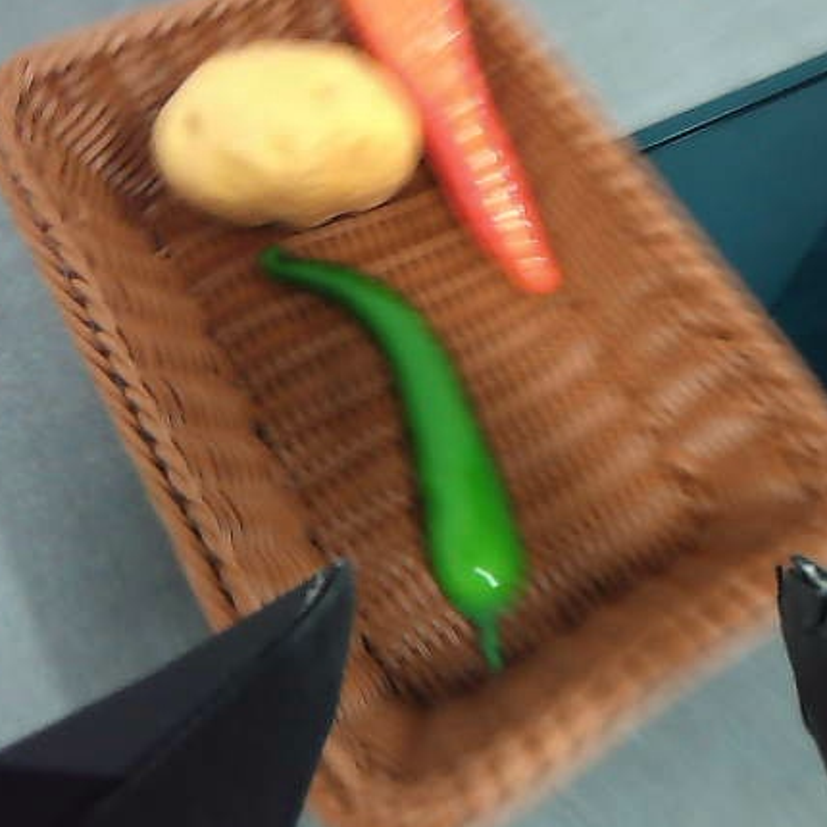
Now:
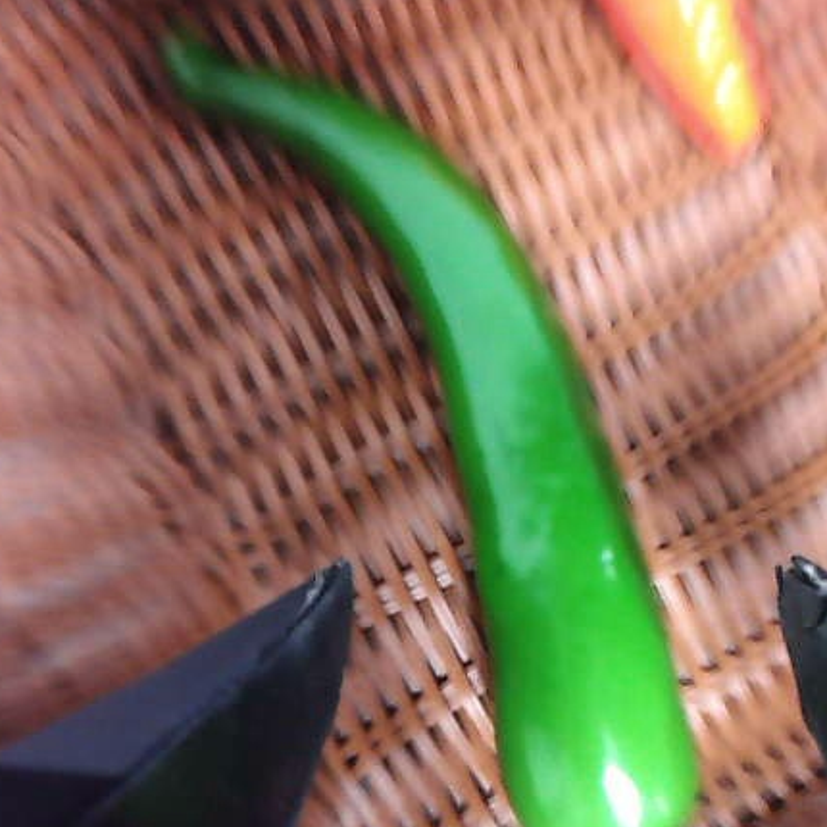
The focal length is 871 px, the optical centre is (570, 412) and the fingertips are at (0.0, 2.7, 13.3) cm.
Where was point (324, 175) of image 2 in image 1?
[345, 311]
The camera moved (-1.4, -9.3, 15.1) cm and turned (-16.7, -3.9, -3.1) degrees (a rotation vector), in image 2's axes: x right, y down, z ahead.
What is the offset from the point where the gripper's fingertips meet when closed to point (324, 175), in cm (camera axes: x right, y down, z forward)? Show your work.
In image 1: (345, 311)
Lens distortion: small
With the camera's turn undone = (345, 311) rotated by (16.7, 3.9, 3.1) degrees = (405, 29)
Shift in y = 29 − 175 = -146 px
Pixels from centre = 29 − 412 = -383 px
Depth = (focal length × move down − pixels from centre × move ahead) ÷ shift = (871 × (-9.3) − (-383) × 15.1) ÷ (-146) = (-8100.3 − (-5783.3)) ÷ (-146) = -2317 ÷ (-146) = 15.9 cm
Right of the camera = (x − centre x) × depth ÷ focal length = (324 − 570) × 15.9 ÷ 871 = -4.5 cm
Down from the camera = (y − centre y) × depth ÷ focal length = (175 − 412) × 15.9 ÷ 871 = -4.3 cm
From the fingertips = (right, down, depth) − fingertips = (-4.5, -4.3, 15.9) − (0.0, 2.7, 13.3) = (-4.5, -7.0, 2.6) cm
Is that point where the fingertips would close? no
